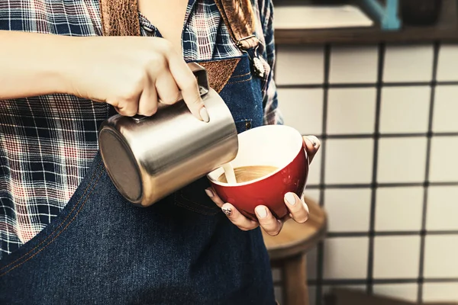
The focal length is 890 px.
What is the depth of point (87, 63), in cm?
63.1
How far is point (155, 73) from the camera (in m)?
0.628
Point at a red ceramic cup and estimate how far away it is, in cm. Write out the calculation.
Pixel: (272, 183)
Edges: (235, 207), (298, 132)
Size in the image = √((298 − 235)² + (207 − 132)²) = 98 px
Physical size ≈ 8.3 cm
Depth = focal length × physical size / size in the image = 890 × 8.3 / 98 = 75.4 cm
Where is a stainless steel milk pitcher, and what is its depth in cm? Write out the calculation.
Pixel: (168, 146)
Edges: (108, 174), (232, 117)
Size in the image = √((232 − 108)² + (174 − 117)²) = 136 px
Physical size ≈ 10.3 cm
Depth = focal length × physical size / size in the image = 890 × 10.3 / 136 = 67.4 cm
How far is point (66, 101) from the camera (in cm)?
73.0
